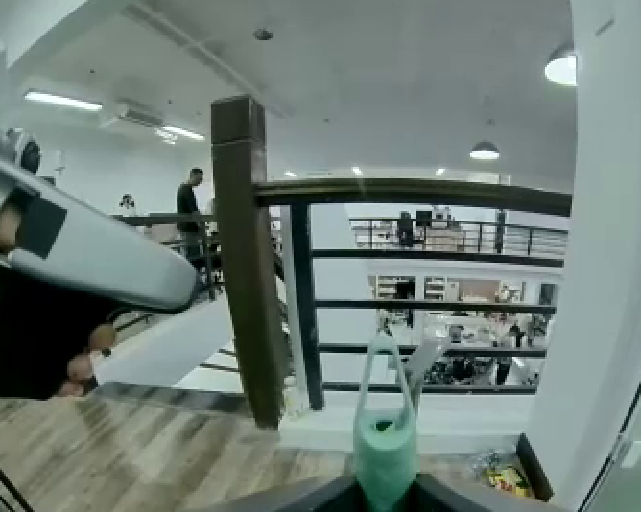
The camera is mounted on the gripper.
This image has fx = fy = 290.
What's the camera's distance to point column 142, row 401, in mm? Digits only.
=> 1422
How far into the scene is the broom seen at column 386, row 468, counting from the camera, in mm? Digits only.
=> 78
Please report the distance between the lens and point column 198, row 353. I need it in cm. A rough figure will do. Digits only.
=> 265
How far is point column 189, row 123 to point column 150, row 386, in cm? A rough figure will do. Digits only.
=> 493
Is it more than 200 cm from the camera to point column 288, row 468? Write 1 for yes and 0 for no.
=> 0
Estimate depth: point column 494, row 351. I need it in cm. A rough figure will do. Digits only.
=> 91
